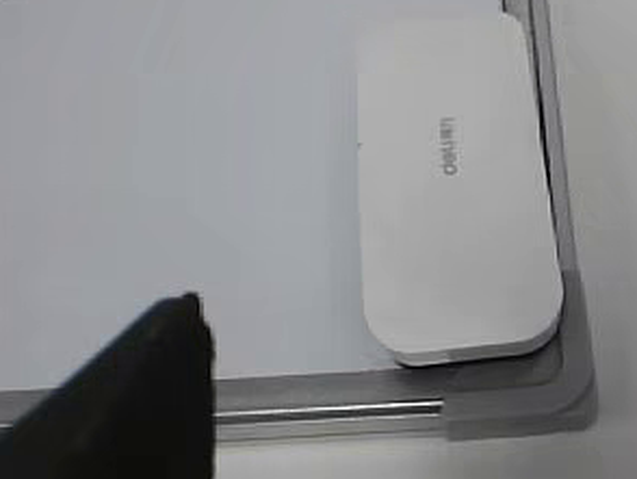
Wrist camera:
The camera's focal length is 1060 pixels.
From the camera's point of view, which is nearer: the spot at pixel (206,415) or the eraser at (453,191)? The spot at pixel (206,415) sits closer.
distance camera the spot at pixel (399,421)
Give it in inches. Somewhere near 13.1 in.
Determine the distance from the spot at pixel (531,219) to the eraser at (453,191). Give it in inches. ~1.2 in
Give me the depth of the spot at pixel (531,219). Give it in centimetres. Estimated at 34.6 cm.
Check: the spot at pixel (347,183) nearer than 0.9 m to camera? Yes
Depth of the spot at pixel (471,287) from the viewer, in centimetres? It's about 34.0 cm away.
